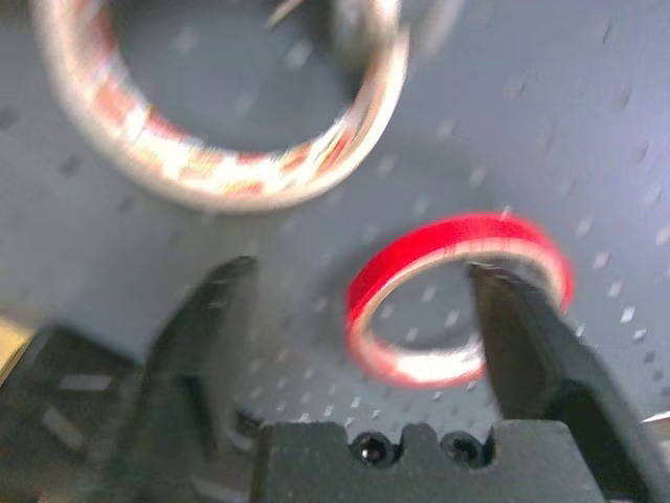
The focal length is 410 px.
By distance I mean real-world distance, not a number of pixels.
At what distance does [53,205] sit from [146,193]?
0.145 ft

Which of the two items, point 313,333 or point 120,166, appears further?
point 313,333

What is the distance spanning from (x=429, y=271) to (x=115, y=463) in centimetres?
16.4

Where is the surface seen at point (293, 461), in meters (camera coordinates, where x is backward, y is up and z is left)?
(-0.058, -0.030, 0.005)

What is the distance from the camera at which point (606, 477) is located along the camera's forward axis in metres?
0.070

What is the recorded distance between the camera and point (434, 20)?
130mm

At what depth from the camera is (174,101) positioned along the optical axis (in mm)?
142

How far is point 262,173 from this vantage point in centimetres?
15.0

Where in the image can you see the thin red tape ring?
[461,228]

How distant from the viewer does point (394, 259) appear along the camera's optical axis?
0.591 ft

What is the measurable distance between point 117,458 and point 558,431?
0.068 meters

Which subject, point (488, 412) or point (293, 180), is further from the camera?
point (488, 412)

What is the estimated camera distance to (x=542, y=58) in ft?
0.447

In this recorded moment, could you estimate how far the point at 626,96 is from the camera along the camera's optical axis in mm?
144

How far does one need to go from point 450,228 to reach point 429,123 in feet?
0.145

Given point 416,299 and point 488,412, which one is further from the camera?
point 488,412

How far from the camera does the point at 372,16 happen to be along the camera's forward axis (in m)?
0.120

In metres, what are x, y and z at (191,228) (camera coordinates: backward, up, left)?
(-0.187, 0.009, 0.061)
